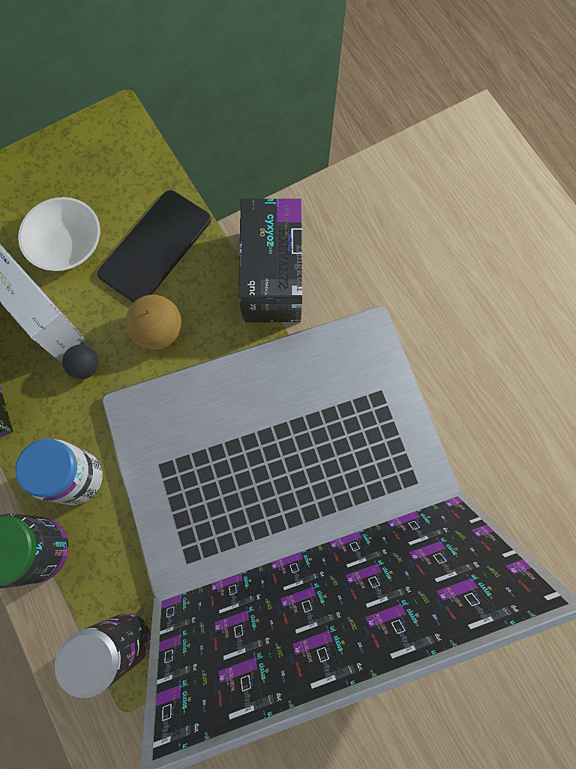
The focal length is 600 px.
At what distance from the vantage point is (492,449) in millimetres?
682

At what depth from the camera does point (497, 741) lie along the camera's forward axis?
60.6 cm

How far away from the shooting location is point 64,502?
2.048 ft

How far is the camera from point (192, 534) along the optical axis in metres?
0.644

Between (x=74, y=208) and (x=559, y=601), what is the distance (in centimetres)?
66.6

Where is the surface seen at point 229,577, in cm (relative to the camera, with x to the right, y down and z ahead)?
(-6.1, 20.0, 62.6)

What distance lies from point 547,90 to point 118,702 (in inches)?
77.87

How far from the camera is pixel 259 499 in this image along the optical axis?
0.655 meters

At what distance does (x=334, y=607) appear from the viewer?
20.99 inches

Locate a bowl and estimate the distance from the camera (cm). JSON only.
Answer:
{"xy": [59, 233], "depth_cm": 74.5}

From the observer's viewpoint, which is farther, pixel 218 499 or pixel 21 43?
pixel 21 43

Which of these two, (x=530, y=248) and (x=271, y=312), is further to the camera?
(x=530, y=248)

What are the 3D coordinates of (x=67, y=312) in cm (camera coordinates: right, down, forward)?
(-26.4, -8.6, 72.2)

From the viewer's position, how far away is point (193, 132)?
1137 millimetres

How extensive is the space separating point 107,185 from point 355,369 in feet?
1.294

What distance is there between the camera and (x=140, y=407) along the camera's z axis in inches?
26.79

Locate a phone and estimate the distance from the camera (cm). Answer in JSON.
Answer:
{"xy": [154, 246], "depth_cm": 73.6}

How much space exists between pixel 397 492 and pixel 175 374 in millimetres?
282

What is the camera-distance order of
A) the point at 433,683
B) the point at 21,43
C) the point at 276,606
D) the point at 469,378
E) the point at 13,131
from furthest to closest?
1. the point at 13,131
2. the point at 21,43
3. the point at 469,378
4. the point at 433,683
5. the point at 276,606
